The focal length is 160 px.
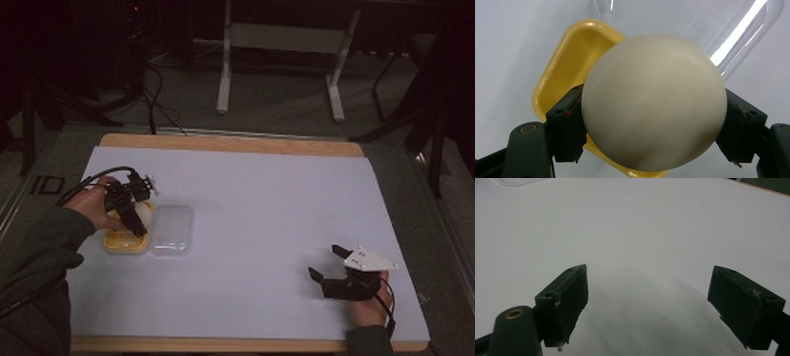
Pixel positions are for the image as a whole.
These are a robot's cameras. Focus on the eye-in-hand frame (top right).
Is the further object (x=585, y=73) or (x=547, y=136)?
(x=585, y=73)

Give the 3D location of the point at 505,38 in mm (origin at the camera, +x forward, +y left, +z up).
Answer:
(158, 126, 49)

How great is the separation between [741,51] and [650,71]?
129mm

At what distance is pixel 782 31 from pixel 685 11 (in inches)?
3.38

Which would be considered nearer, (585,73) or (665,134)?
(665,134)

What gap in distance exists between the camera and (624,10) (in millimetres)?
142

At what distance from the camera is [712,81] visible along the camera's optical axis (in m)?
0.064

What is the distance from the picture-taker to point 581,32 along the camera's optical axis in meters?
0.123

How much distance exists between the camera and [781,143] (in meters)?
0.055

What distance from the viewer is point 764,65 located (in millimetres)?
147

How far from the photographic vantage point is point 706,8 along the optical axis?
0.140 metres

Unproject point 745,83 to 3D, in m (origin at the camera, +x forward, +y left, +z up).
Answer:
(0.153, -0.110, 0.005)

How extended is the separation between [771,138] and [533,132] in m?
0.092

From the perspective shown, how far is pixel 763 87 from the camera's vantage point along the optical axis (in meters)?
0.153

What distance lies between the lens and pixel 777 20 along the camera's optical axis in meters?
0.138

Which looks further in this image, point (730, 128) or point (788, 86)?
point (788, 86)

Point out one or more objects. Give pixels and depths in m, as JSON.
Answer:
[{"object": "smooth cream-white ball", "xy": [653, 102], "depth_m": 0.062}, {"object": "shallow yellow tray", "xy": [569, 69], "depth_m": 0.148}, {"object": "lid", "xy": [698, 22], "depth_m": 0.143}]
